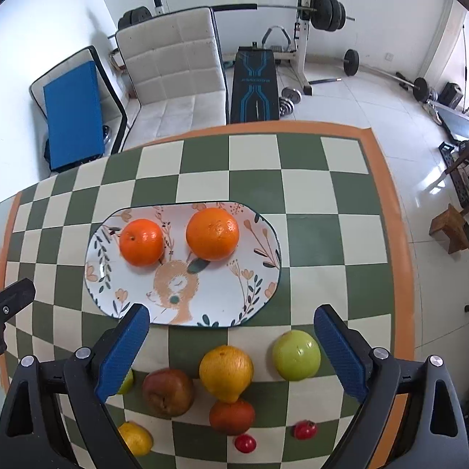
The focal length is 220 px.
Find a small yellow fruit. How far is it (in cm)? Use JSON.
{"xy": [227, 370], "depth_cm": 20.5}
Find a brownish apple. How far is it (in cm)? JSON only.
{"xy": [167, 390], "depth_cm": 20.3}
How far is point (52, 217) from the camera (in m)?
0.351
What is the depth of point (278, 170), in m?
0.324
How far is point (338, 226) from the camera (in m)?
0.291
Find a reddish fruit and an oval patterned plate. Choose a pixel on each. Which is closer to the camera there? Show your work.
Reddish fruit: at (305, 429), depth ≈ 20.1 cm
Oval patterned plate: at (183, 290), depth ≈ 28.0 cm
Comparison: 20.1 < 28.0
Closer to the camera: reddish fruit
